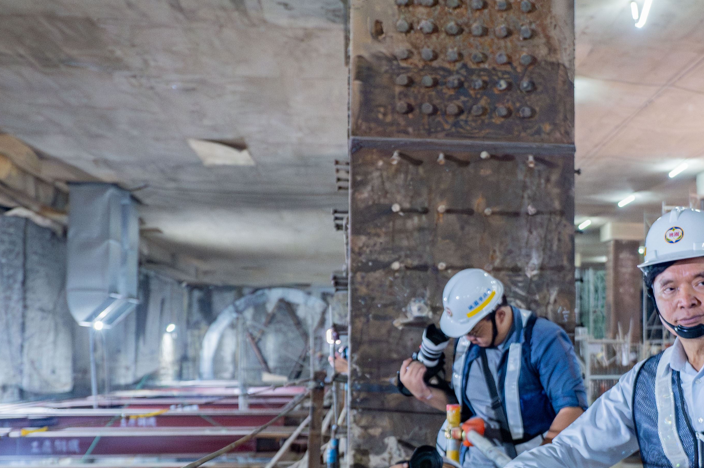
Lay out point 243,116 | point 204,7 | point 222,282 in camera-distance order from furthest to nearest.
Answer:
point 222,282 → point 243,116 → point 204,7

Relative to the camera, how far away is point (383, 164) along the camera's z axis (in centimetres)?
420

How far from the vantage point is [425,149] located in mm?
4177

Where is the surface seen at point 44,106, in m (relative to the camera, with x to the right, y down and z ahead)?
(-4.83, -1.95, 13.38)

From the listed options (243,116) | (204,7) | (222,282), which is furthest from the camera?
(222,282)

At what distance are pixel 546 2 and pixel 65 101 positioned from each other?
33.9 ft

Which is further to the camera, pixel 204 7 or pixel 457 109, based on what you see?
pixel 204 7

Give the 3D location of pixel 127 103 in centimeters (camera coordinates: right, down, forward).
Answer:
(-343, -199, 1290)

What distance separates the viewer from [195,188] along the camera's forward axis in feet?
60.8

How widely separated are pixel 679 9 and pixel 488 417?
23.7 feet

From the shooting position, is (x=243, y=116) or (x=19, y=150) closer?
(x=243, y=116)

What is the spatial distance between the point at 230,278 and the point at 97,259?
16.6m

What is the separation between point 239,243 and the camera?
25.7 meters

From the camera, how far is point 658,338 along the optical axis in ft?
74.2

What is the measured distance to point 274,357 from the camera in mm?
36801

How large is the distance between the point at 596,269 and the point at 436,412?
25262 millimetres

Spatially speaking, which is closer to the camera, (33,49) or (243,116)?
(33,49)

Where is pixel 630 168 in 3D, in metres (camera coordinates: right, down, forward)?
(6.45, -1.52, 16.13)

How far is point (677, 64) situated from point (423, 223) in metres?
8.08

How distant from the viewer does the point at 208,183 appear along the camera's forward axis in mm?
17958

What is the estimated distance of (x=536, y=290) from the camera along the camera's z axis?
4.03 meters

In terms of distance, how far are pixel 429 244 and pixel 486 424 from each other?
44.8 inches

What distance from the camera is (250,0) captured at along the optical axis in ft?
29.8
